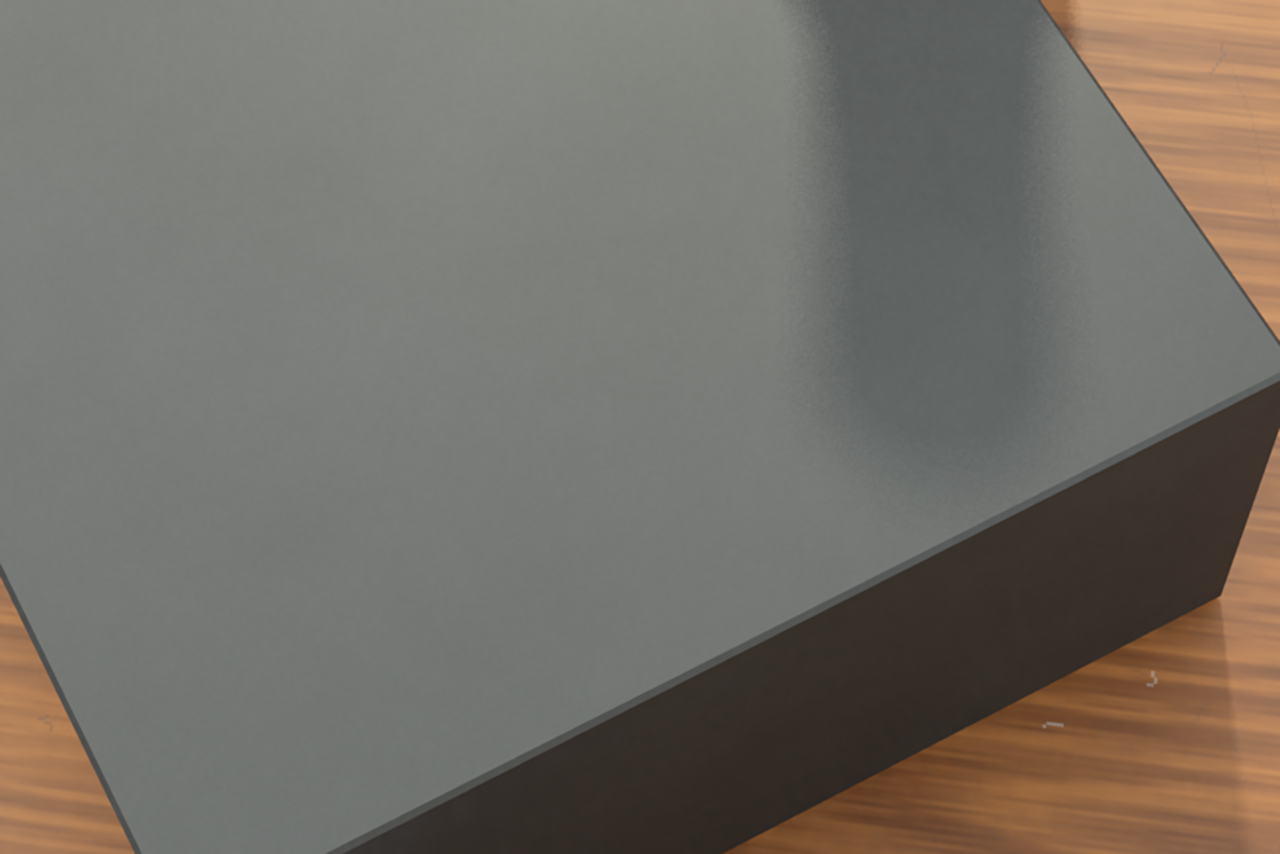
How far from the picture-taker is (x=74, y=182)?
46.8 centimetres

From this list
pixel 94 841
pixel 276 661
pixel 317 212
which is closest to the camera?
pixel 276 661

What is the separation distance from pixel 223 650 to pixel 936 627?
4.01 inches

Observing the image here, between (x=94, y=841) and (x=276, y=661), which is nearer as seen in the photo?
(x=276, y=661)

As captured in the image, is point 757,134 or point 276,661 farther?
point 757,134

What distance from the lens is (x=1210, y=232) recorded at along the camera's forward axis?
55.2cm

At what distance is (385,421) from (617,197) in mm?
47

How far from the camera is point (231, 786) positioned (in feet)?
1.40

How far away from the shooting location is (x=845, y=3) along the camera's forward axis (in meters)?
0.48

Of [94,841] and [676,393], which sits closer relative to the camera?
[676,393]

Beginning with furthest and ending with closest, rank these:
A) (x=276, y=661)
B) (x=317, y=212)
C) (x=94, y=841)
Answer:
(x=94, y=841)
(x=317, y=212)
(x=276, y=661)

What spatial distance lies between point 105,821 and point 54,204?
0.10m

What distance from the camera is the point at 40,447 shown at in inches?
17.70

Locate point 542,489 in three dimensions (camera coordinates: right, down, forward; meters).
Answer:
(-0.013, 0.008, 0.445)

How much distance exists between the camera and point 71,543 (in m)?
0.44

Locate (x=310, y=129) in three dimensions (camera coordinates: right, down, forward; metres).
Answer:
(-0.047, -0.043, 0.471)

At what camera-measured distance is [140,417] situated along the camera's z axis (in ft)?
1.48

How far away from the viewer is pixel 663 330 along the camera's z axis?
1.494 feet

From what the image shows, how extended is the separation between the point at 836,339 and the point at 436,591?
66 millimetres

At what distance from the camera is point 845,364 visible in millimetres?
453

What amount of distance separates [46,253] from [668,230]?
0.09m

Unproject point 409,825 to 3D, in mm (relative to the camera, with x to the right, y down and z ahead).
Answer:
(-30, 52, 427)

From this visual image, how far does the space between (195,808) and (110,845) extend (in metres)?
0.09
